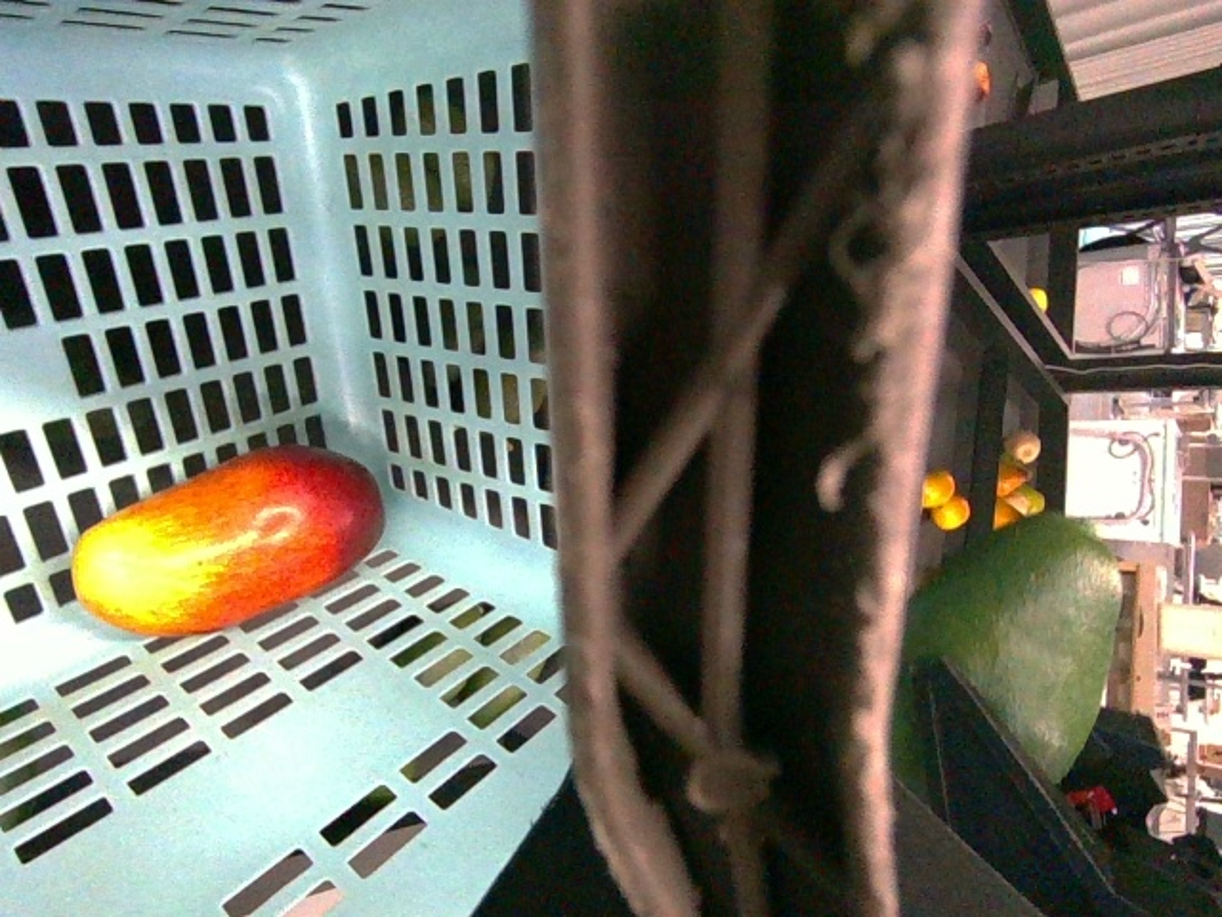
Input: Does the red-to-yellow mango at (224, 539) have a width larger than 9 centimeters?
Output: no
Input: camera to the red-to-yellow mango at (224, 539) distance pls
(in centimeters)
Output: 27.3 centimeters
